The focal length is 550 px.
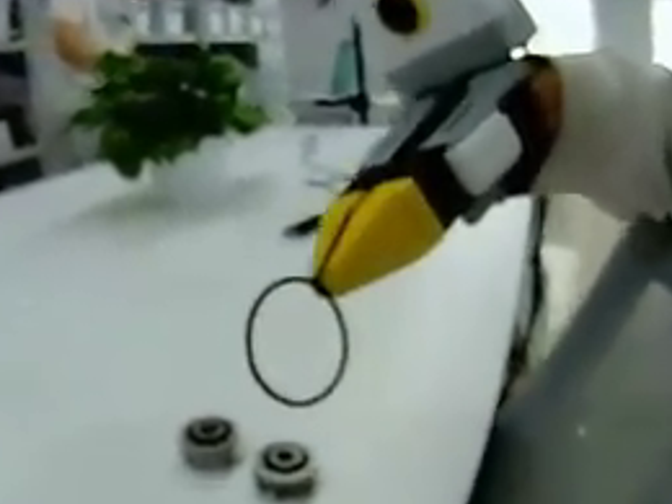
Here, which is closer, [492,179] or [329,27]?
[492,179]

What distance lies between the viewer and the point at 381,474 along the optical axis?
35.3 cm

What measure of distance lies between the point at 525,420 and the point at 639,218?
169 millimetres

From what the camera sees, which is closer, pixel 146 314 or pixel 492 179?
pixel 492 179

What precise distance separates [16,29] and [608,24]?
4.974 metres

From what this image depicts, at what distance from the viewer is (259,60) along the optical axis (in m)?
4.478

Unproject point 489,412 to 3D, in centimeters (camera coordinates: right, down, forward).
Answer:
(12.9, 12.3, 42.3)

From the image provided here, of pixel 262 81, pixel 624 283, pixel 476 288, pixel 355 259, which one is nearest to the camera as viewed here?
pixel 355 259

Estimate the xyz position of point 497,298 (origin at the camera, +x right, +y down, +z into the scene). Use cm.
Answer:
(19.1, 5.0, 62.7)

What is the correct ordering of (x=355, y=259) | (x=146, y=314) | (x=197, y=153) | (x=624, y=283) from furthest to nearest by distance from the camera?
(x=197, y=153) → (x=146, y=314) → (x=624, y=283) → (x=355, y=259)

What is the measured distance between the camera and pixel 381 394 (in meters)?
0.444

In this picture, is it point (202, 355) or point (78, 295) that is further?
point (78, 295)

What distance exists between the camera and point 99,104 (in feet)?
2.881

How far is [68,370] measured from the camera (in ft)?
1.482

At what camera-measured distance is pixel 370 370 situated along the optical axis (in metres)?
0.478

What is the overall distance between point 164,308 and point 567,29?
5.364m

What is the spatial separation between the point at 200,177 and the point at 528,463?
78.7 centimetres

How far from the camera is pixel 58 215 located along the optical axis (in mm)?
964

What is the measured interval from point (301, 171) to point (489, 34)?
1.083 m

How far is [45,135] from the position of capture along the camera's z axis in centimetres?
238.8

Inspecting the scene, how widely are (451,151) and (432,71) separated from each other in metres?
0.072

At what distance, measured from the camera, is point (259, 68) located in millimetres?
4498

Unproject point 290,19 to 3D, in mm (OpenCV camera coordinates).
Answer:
(-349, -2367, 5318)
